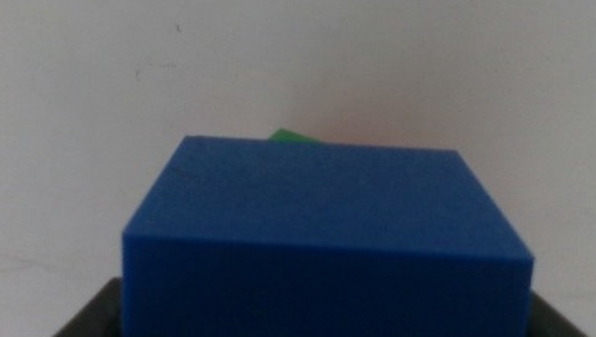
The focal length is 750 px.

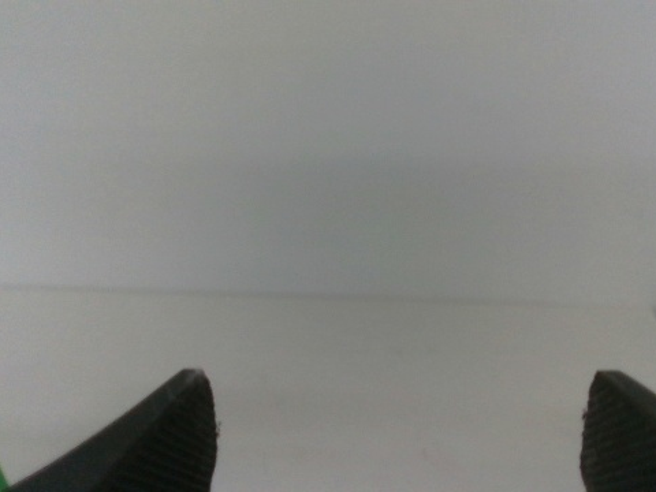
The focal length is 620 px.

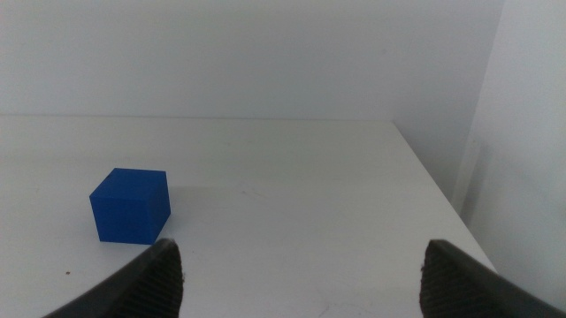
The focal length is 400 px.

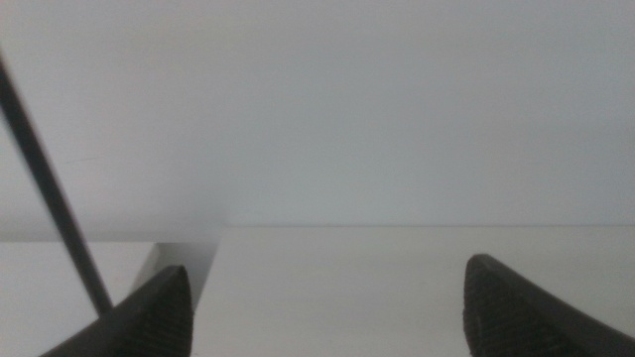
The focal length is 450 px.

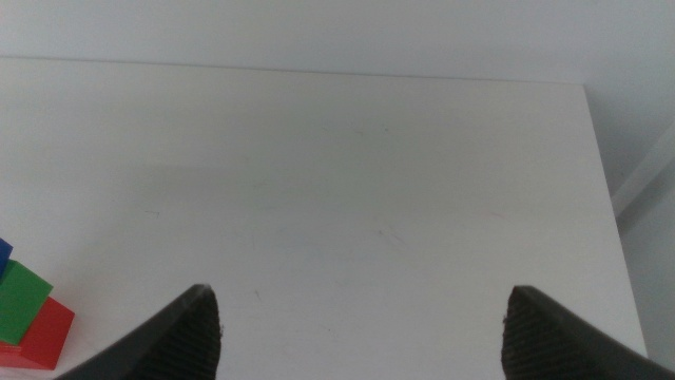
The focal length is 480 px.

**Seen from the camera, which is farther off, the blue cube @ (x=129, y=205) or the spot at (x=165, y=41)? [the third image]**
That would be the spot at (x=165, y=41).

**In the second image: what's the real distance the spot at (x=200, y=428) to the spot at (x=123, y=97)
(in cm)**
Approximately 57.2 cm.

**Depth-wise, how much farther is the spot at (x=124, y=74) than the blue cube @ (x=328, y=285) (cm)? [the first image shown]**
Looks like 13.5 cm.

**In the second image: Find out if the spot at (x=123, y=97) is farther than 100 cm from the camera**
no

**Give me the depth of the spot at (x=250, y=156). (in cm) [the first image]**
The camera is 14.7 cm from the spot at (x=250, y=156).

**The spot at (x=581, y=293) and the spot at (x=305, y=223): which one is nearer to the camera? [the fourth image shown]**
The spot at (x=581, y=293) is closest.

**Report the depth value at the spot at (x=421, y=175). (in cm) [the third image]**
Maybe 49.8 cm.

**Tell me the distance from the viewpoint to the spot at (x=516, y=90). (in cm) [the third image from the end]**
It's roughly 55.7 cm from the lens.

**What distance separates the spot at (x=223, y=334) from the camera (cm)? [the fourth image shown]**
It's roughly 55.4 cm from the lens.

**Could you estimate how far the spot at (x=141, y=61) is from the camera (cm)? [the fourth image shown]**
Close to 58.5 cm.

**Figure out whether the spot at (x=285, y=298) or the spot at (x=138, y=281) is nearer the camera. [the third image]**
Closer: the spot at (x=138, y=281)

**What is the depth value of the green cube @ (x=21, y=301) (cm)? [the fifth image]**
Depth: 35.4 cm.

